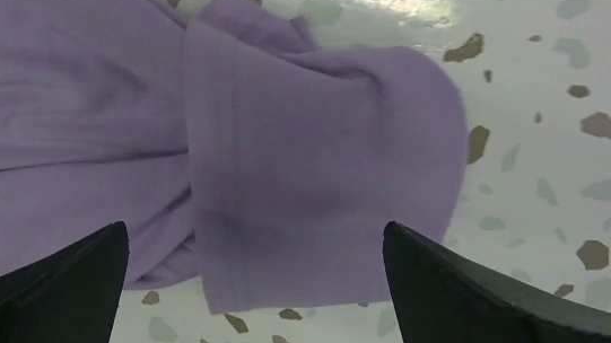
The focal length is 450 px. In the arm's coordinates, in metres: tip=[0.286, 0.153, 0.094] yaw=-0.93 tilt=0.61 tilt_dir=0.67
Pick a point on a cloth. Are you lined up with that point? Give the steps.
Cloth: pixel (60, 107)
Going straight down, the gripper lands at: (258, 186)
Error right in the picture ≈ -0.096 m
Error up in the picture ≈ 0.034 m
Picture right, in the arm's axes = (cos(yaw), sin(yaw)) = (cos(-0.93), sin(-0.93)) = (0.598, -0.802)
Picture up, in the arm's axes = (-sin(yaw), cos(yaw)) = (0.802, 0.598)
Move = error right · picture right + error up · picture up = -0.096 · (0.598, -0.802) + 0.034 · (0.802, 0.598) = (-0.030, 0.097) m
New position = tip + move = (0.286, 0.153) + (-0.030, 0.097) = (0.256, 0.250) m
Distance to move = √((-0.030)² + 0.097²) = 0.102 m
Lined up (within 0.02 m)? 0.102 ≥ 0.02, so no
